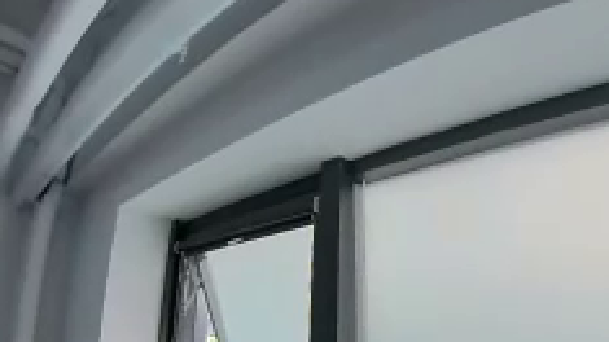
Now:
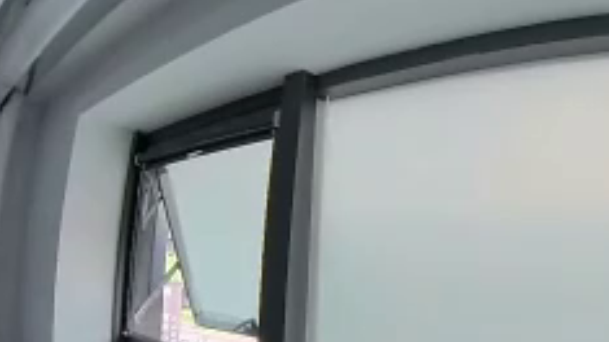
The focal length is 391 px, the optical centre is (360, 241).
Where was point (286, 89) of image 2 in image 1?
[323, 175]
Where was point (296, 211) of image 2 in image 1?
[340, 294]
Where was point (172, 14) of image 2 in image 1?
[208, 109]
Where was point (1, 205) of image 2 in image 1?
[40, 292]
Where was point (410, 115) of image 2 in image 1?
[446, 193]
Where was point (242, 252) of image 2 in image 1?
[283, 336]
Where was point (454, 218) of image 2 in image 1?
[500, 291]
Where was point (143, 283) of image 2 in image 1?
out of view
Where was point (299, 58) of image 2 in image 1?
[334, 146]
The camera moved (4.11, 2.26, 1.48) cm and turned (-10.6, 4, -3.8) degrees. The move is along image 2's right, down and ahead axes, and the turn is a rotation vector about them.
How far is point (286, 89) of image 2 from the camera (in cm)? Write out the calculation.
Same point in image 1: (323, 175)
Lens distortion: too large to triangulate
Depth ≈ 106.5 cm
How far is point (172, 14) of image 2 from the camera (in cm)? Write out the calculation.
Same point in image 1: (208, 109)
Lens distortion: too large to triangulate
Depth ≈ 99.5 cm
